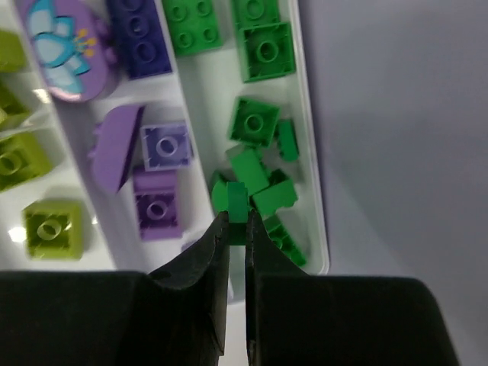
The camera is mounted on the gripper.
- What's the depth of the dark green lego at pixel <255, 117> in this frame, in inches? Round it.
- Maybe 9in.
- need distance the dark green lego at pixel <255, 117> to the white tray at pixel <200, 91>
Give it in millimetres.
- About 46mm apart.
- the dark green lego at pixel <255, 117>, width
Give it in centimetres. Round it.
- About 3cm, judging by the image.
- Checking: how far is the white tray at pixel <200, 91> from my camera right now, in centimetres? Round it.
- Roughly 23cm from the viewpoint.
